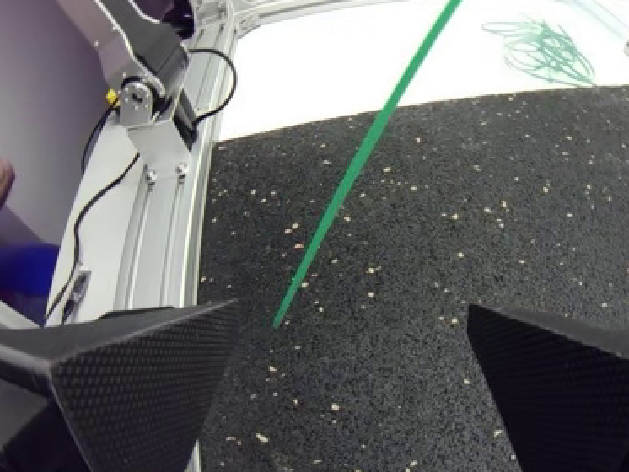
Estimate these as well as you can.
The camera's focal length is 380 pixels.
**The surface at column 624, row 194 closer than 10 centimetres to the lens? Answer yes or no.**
No.

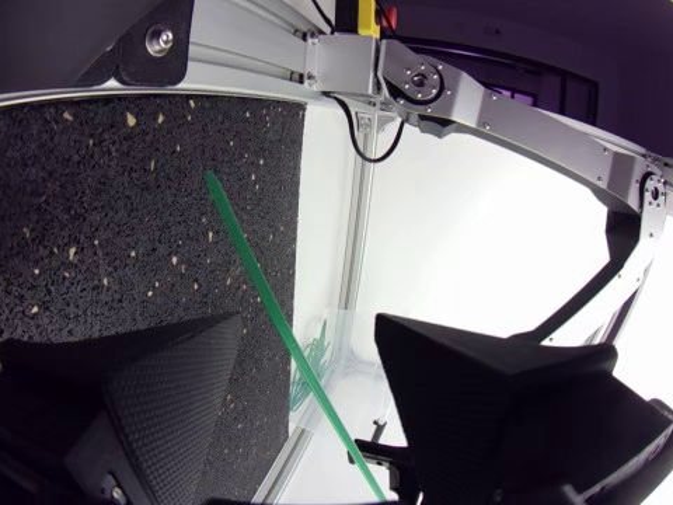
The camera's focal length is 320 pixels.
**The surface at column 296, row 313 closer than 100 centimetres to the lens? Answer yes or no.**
Yes.

